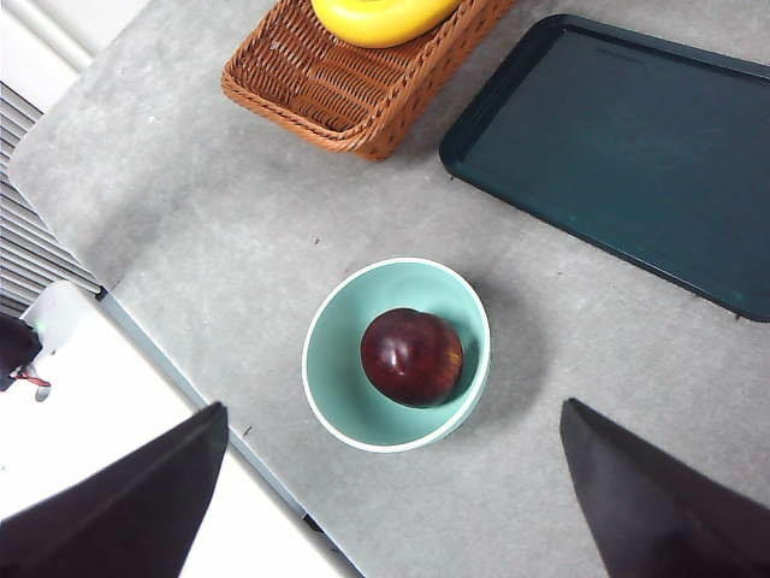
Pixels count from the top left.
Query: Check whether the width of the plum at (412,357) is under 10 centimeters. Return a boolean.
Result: true
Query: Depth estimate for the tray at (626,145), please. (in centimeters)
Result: 37.8
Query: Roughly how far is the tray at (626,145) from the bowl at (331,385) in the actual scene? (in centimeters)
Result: 26.0
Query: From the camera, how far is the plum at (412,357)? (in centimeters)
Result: 31.3
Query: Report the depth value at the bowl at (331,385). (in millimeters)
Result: 351
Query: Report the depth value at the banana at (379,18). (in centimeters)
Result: 45.7
